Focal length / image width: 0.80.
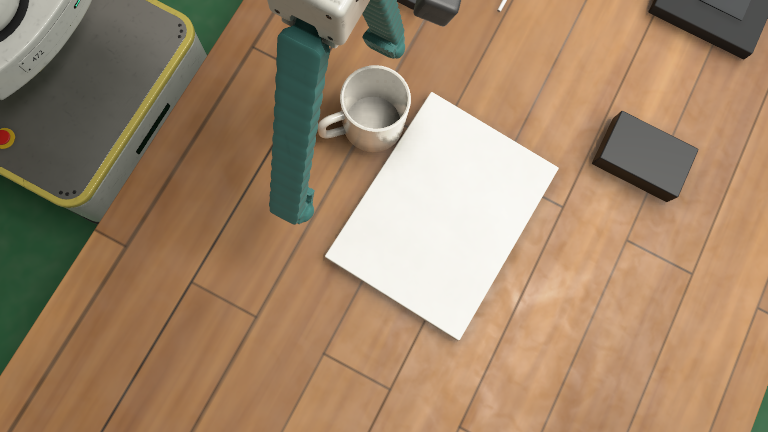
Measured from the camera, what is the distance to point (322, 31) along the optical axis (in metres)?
0.404

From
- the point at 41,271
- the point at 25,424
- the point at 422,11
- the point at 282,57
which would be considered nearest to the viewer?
the point at 422,11

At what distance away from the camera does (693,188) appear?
2.897 feet

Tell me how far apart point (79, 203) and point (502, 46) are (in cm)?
95.5

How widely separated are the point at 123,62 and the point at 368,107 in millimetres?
791

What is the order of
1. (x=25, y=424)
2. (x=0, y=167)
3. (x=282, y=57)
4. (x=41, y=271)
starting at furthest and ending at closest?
(x=41, y=271) > (x=0, y=167) > (x=25, y=424) > (x=282, y=57)

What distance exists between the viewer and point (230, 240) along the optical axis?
2.734 ft

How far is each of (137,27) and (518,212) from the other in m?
1.031

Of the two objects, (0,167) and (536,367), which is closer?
(536,367)

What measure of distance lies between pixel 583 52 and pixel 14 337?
146.3 cm

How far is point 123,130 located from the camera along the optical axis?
1.361 m

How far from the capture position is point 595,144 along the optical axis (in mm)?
889

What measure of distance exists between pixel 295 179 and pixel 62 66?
1.078 metres

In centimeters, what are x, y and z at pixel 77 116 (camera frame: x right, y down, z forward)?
(-67.7, -22.0, 136.1)

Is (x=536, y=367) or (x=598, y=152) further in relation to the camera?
(x=598, y=152)

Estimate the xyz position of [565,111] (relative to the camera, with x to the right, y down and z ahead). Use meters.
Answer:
(0.264, -0.152, 0.897)

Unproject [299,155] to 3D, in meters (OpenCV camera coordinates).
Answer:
(-0.073, -0.052, 0.532)

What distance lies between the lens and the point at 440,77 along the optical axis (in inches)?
35.34

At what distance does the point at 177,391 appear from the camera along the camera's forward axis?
0.790 meters

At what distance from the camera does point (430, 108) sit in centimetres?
87.1

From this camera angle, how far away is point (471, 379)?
813mm

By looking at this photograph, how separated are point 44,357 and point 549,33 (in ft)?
2.725
